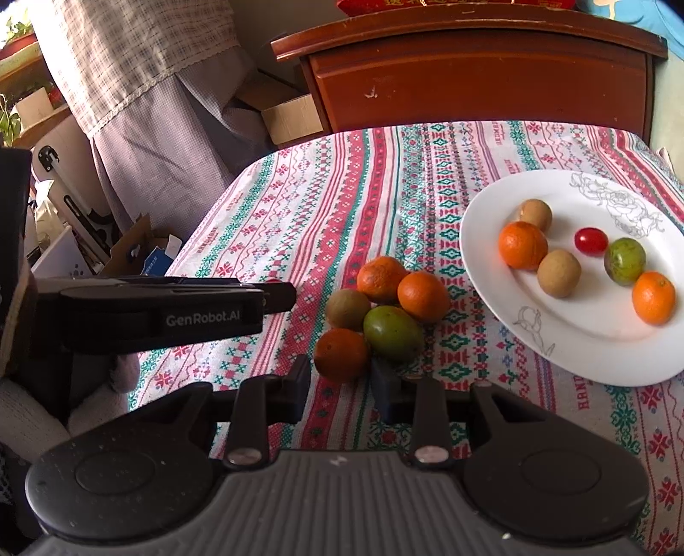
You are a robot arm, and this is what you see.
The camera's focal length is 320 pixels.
Side to side, the width of the orange near (x=423, y=296) is about 3 cm.
Between the striped cloth near (x=319, y=207) and the orange near (x=423, y=296), the one closer to the camera is the orange.
